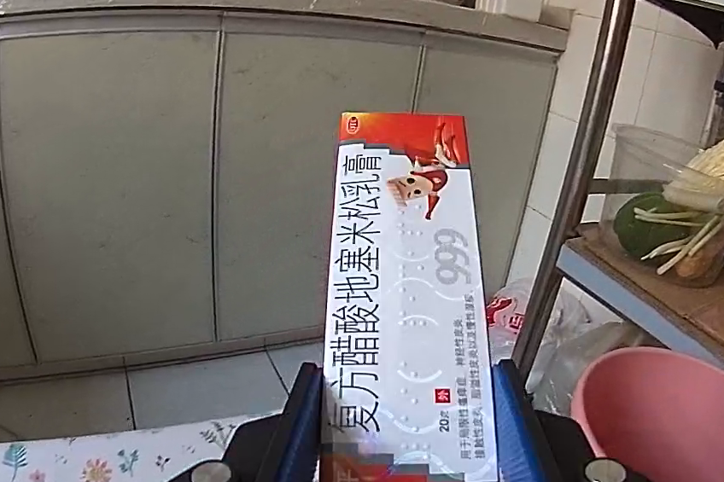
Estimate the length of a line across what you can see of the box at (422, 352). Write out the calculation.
Physical size ≈ 3.9 cm
Edge pixels: (324, 352), (487, 352)
Size in the image = 487 − 324 = 163 px
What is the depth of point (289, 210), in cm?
101.1
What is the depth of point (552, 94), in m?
1.211
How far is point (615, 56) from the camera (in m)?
0.604
